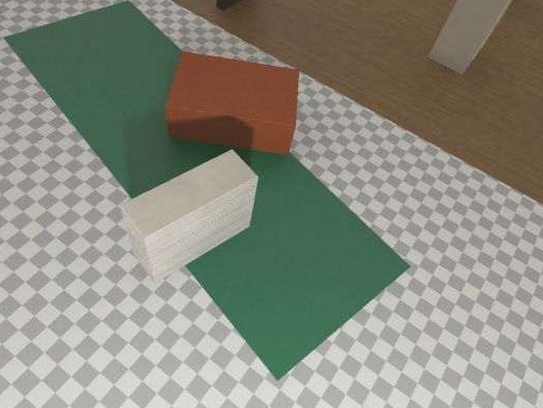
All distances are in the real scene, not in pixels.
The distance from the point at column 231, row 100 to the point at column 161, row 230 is 24.9 cm.
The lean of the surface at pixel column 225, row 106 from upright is 90 degrees.
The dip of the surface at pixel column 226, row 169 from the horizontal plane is 0 degrees.
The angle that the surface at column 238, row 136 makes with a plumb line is 0 degrees.
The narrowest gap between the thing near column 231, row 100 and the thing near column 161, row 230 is 9.7 cm.
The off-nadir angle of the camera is 37 degrees.
